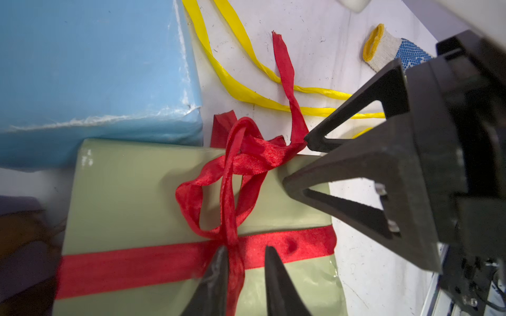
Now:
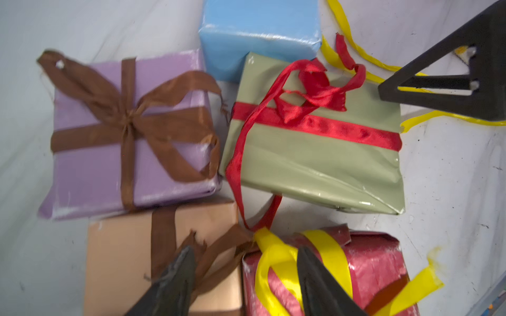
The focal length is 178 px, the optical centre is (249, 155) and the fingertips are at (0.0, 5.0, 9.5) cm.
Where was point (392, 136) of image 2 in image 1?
[323, 234]
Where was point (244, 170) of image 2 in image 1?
out of view
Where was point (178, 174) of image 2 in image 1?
out of view
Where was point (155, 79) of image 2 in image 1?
out of view
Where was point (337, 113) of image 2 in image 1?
[251, 219]
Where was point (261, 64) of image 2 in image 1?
[107, 161]
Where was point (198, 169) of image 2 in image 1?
out of view
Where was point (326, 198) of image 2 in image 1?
out of view
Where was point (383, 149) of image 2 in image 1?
[317, 259]
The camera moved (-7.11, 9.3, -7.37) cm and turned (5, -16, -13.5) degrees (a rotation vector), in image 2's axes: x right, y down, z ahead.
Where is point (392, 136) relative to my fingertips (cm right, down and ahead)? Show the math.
Match in image 1: (323, 234)
Lens distortion: small
With the camera's turn undone = (323, 234) rotated by (-5, 16, 13.5) degrees = (367, 294)
Disparity in y = 294 - 136 = 158 px
Pixels from centre = 294 - 155 = 139 px
Depth = (focal length * move down - pixels from centre * move ahead) / disparity = (178 * 9.3 - 139 * (-7.37)) / 158 = (1655.4 - (-1024.43)) / 158 = 2679.83 / 158 = 17.0 cm
Right of the camera = (x - centre x) * depth / focal length = (392 - 249) * 17.0 / 178 = 13.7 cm
Down from the camera = (y - centre y) * depth / focal length = (136 - 155) * 17.0 / 178 = -1.8 cm
From the fingertips = (right, down, depth) - fingertips = (13.7, -1.8, 17.0) - (0.0, 5.0, 9.5) = (13.7, -6.8, 7.5) cm
Is that point where the fingertips would close? no
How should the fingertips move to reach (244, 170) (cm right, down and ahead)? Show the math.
Match in image 1: out of view, so can't triangulate
Depth: about 16.5 cm
Right of the camera = (x - centre x) * depth / focal length = (244 - 249) * 16.5 / 178 = -0.5 cm
Down from the camera = (y - centre y) * depth / focal length = (170 - 155) * 16.5 / 178 = 1.4 cm
From the fingertips = (right, down, depth) - fingertips = (-0.5, 1.4, 16.5) - (0.0, 5.0, 9.5) = (-0.5, -3.6, 7.0) cm
Is that point where the fingertips would close? no
